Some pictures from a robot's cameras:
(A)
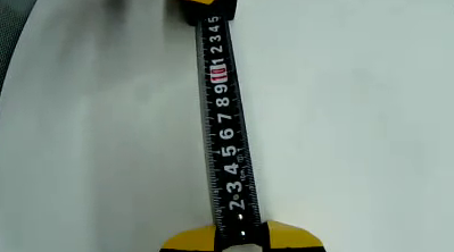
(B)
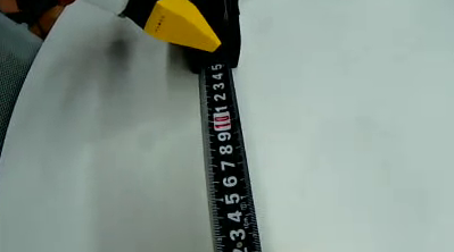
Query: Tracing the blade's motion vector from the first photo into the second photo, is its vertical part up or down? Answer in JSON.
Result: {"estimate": "down"}
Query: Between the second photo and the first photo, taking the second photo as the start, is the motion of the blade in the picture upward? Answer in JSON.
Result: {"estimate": "yes"}
